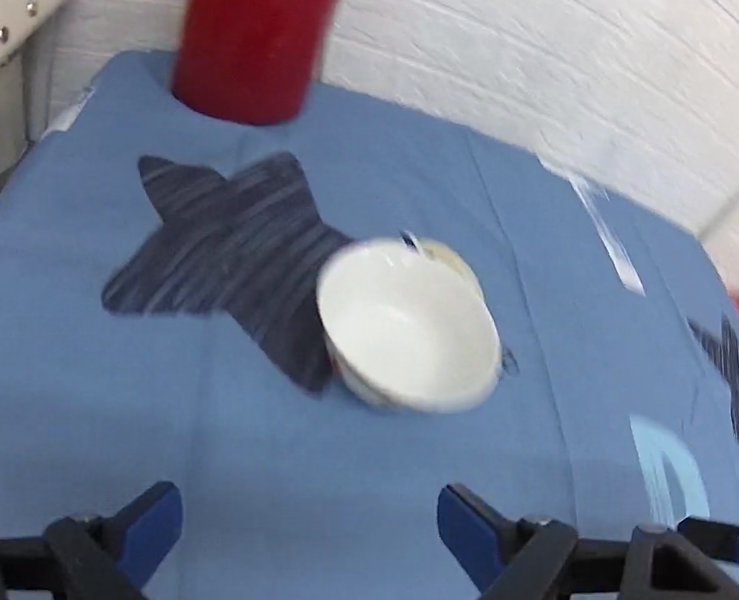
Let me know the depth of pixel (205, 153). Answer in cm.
41 cm
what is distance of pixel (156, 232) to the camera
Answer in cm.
34 cm
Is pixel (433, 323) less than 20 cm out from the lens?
Nope
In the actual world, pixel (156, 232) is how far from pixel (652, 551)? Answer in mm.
341 mm
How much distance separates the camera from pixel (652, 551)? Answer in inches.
3 in
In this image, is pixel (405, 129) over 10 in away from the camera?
Yep
